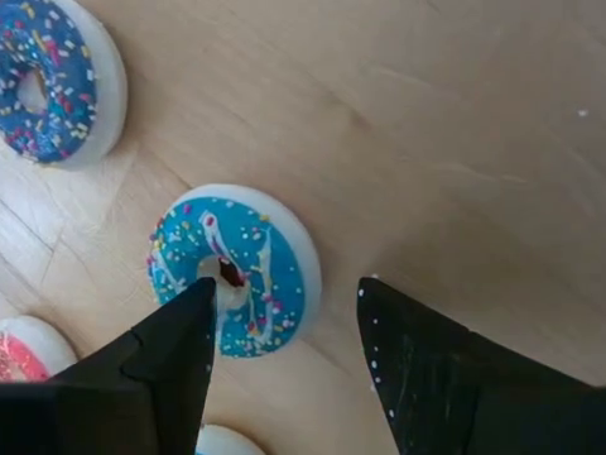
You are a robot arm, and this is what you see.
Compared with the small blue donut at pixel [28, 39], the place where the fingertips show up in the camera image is lower.
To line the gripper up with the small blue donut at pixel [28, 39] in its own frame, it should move 7 centimetres left and 6 centimetres up.
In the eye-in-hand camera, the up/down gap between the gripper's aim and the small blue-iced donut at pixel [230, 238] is 2 centimetres up.
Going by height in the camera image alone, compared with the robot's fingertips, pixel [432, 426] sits lower.
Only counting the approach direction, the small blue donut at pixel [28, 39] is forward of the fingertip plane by 2 centimetres.
